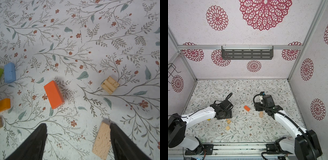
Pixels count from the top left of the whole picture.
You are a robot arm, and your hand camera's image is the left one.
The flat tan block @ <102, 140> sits 12.4 cm from the gripper's fingertips.
